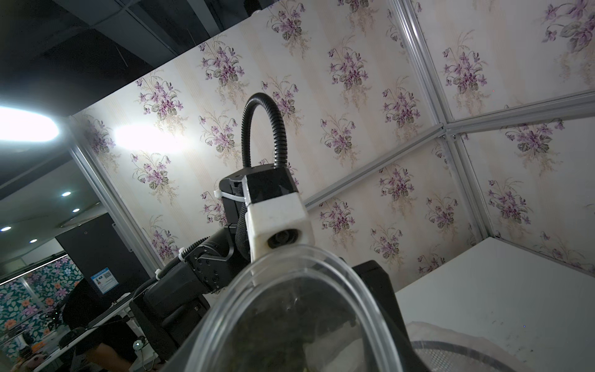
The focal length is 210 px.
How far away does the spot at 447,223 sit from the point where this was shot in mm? 736 mm.
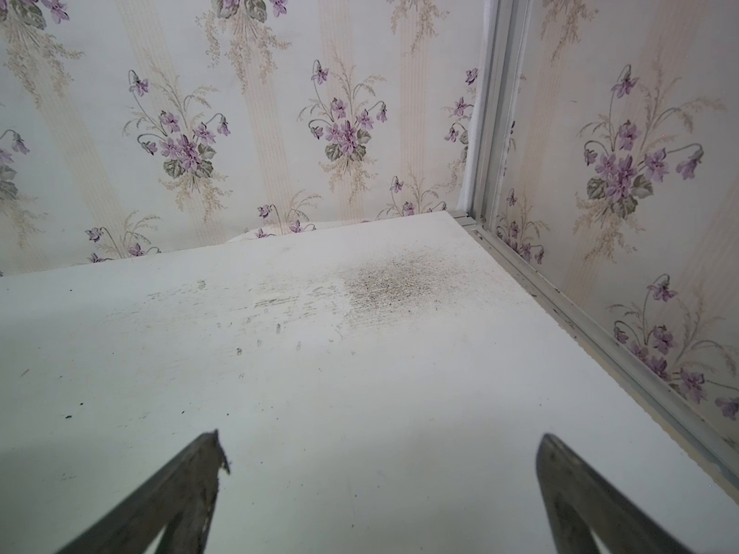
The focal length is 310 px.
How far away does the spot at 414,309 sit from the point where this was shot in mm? 322 mm.
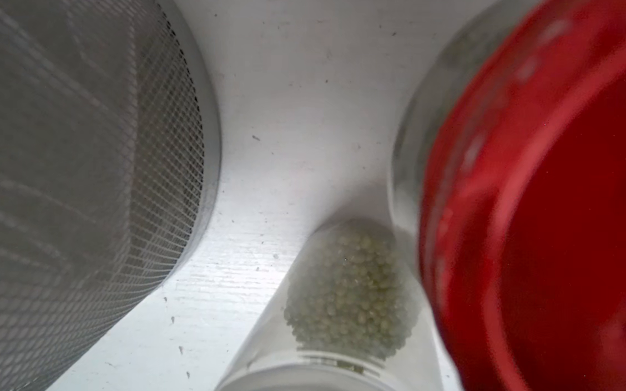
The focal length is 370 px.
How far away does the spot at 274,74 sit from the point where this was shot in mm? 175 mm.
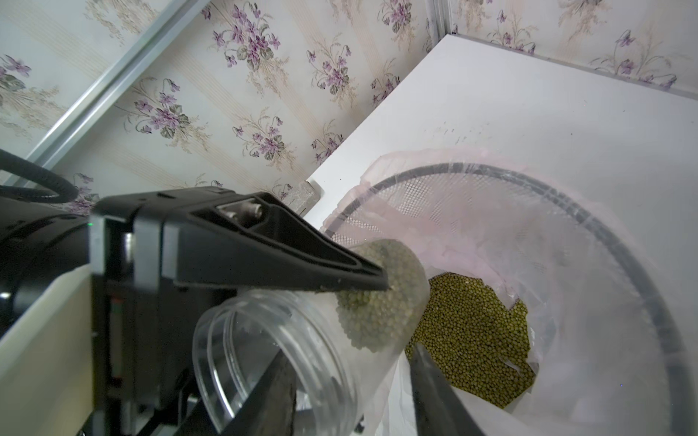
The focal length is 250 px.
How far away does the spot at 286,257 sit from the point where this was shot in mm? 90 mm.
